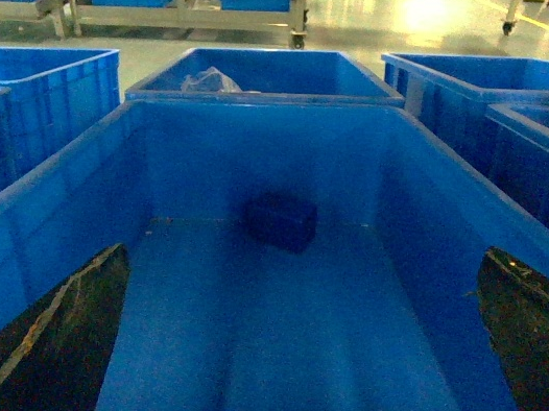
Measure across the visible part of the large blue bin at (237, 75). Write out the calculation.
Actual size: about 33.9 cm
Edge pixels: (155, 73), (378, 79)
Apparent size = sqrt((378 - 155)^2 + (79 - 73)^2) = 223 px
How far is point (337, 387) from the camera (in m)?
0.326
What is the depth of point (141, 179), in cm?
49.3
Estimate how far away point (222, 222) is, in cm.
53.2
